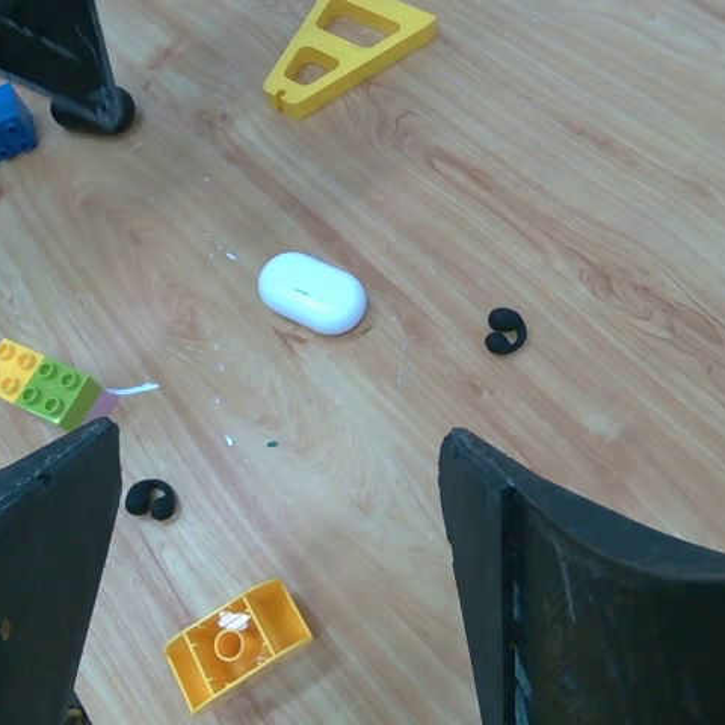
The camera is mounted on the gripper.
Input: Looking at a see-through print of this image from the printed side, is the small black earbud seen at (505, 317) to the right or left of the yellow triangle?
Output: right
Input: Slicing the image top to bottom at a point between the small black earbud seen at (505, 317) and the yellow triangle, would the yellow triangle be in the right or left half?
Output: left
